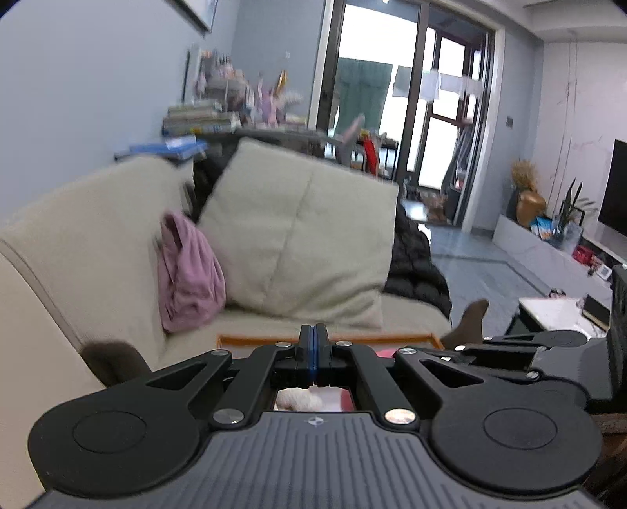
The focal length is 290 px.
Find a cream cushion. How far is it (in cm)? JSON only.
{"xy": [298, 235], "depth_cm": 59.8}
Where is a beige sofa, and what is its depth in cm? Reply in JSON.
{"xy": [98, 235], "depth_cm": 37.5}
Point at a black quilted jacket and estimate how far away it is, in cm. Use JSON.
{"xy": [419, 270], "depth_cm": 73.9}
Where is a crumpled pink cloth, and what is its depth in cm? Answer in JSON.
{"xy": [188, 274], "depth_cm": 48.4}
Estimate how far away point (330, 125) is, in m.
2.354
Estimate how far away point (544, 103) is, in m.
1.984
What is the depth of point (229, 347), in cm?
34.0
